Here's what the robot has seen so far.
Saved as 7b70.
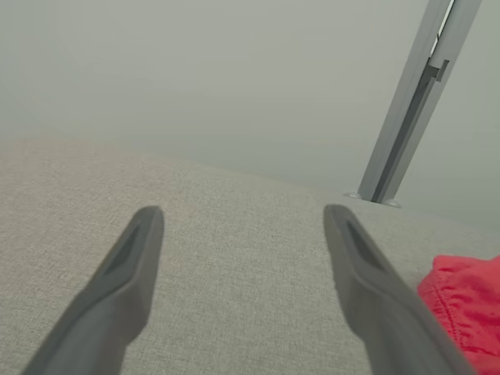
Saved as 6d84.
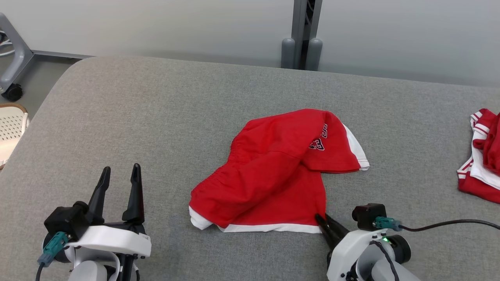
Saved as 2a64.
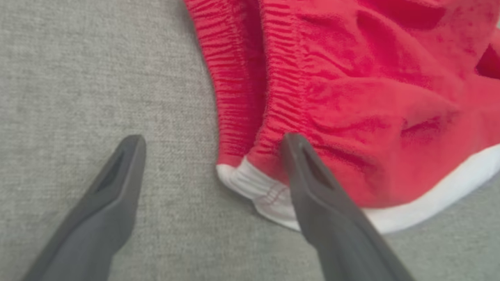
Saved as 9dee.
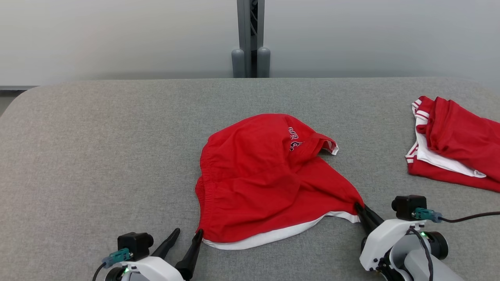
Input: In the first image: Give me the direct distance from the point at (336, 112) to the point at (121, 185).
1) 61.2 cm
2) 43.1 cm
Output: 2
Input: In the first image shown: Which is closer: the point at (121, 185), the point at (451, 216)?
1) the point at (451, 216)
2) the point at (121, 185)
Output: 2
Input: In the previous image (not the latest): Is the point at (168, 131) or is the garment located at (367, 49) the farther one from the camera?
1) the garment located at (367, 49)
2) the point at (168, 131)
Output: 1
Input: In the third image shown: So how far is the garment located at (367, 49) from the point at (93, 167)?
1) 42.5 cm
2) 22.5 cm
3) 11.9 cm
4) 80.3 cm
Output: 3
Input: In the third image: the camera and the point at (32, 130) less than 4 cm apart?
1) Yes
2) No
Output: 2
